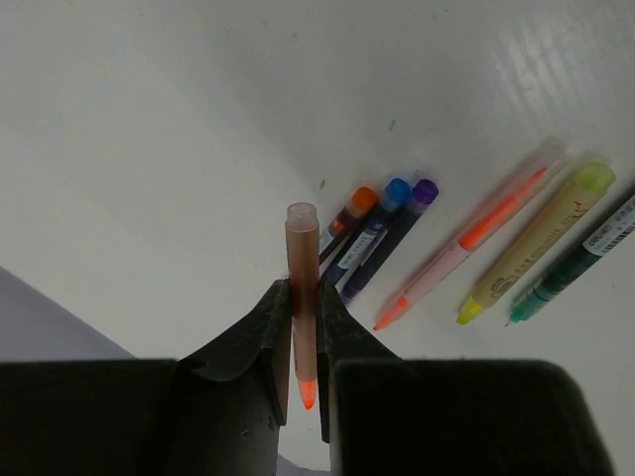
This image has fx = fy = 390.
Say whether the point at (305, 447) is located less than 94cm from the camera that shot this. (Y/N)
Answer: Y
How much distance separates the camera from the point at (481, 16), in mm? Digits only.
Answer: 110
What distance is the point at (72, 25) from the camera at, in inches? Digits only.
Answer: 6.0
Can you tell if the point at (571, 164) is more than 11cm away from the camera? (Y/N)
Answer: Y
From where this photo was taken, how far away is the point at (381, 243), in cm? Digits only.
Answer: 17.8
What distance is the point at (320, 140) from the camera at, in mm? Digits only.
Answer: 156
